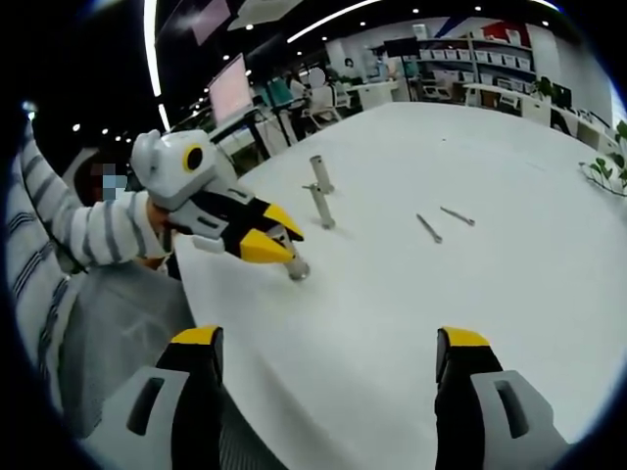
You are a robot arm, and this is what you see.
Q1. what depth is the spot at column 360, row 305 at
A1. approx. 17.8 cm

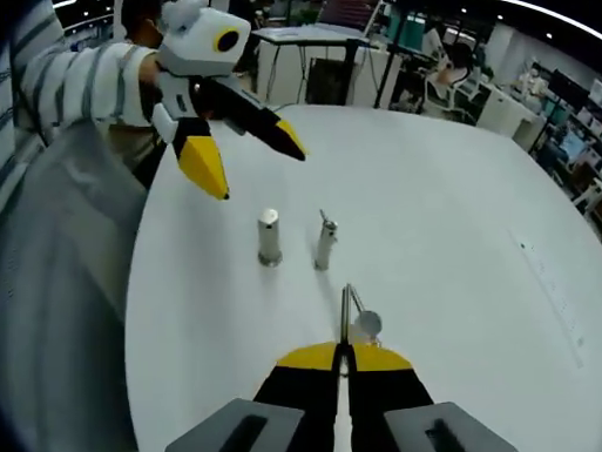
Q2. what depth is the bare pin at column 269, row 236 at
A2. approx. 22.3 cm

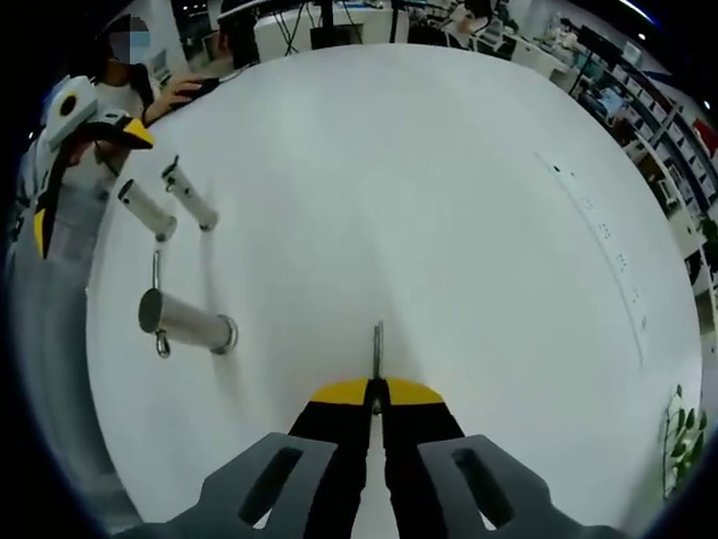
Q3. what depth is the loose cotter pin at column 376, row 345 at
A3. approx. 12.6 cm

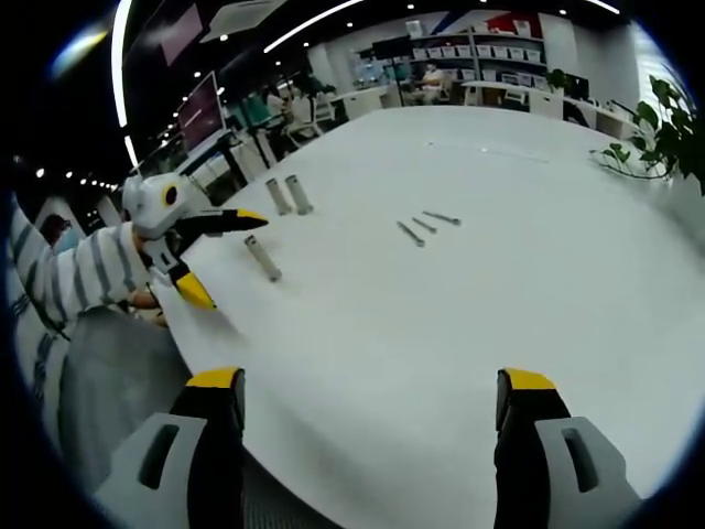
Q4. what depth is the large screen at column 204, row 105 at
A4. approx. 49.6 cm

